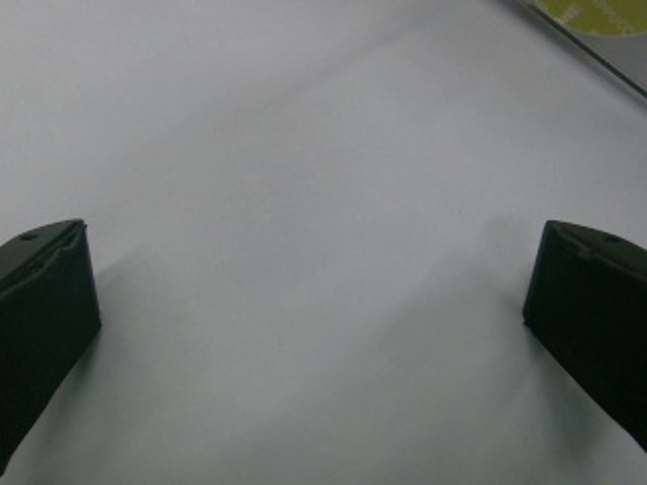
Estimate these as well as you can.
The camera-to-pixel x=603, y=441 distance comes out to 9.0 cm.
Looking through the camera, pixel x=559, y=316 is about 7.9 cm away.
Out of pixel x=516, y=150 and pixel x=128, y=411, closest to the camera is pixel x=128, y=411.
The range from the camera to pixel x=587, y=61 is 13.4 cm.
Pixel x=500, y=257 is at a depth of 10.7 cm.
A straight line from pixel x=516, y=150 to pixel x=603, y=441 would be 7.0 cm long.
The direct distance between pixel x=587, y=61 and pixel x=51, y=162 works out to 15.2 cm.
